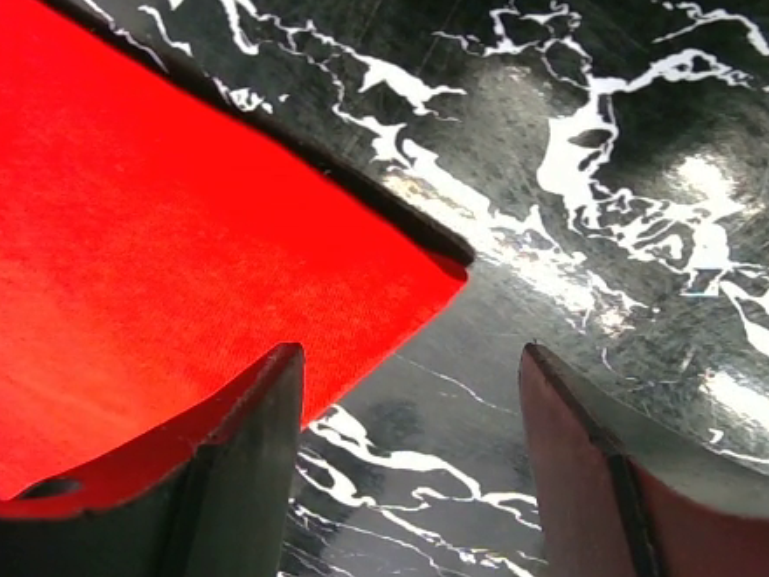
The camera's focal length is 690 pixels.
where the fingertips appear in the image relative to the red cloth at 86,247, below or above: below
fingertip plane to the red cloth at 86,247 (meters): 0.059
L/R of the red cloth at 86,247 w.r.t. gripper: left
